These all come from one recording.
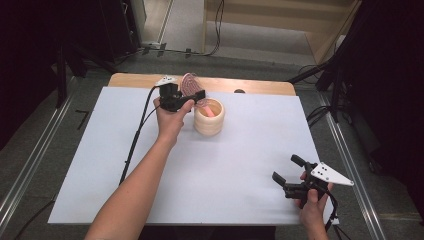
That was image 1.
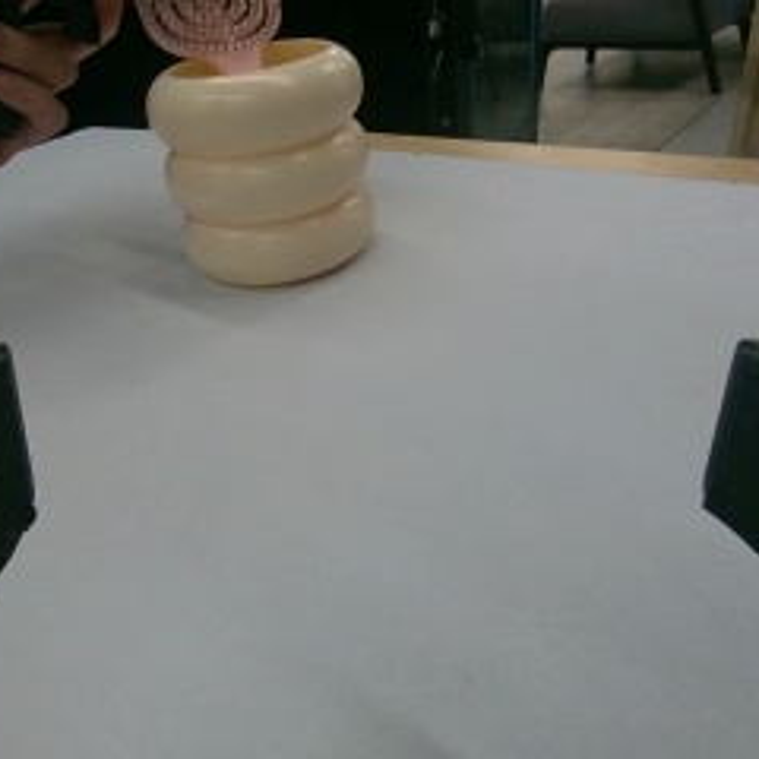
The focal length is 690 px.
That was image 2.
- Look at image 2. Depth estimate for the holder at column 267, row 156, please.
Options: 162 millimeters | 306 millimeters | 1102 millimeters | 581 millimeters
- 306 millimeters
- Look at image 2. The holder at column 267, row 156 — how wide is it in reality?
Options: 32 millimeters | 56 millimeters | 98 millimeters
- 98 millimeters
